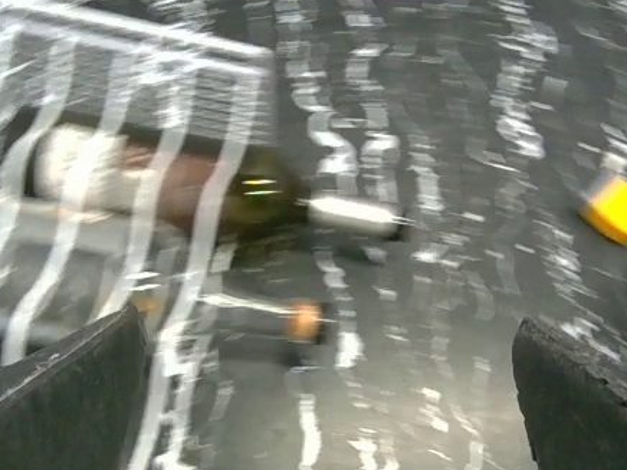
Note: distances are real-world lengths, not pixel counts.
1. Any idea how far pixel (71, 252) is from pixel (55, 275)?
approximately 2 centimetres
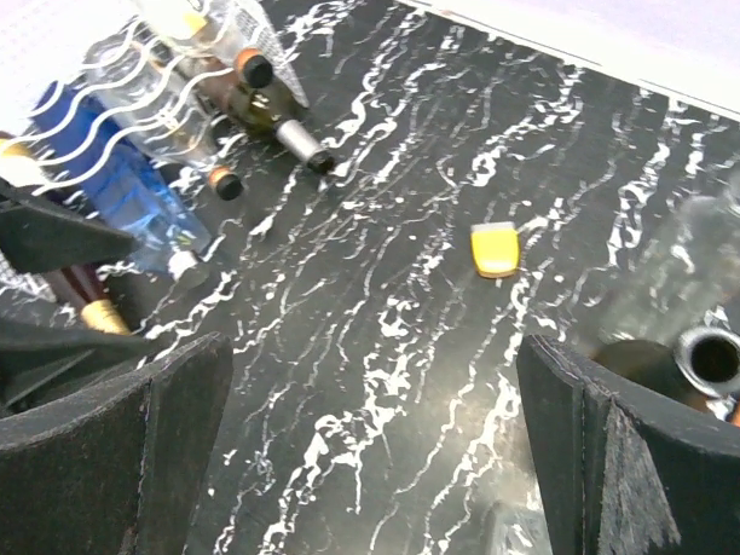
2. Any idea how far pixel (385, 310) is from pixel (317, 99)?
approximately 29 centimetres
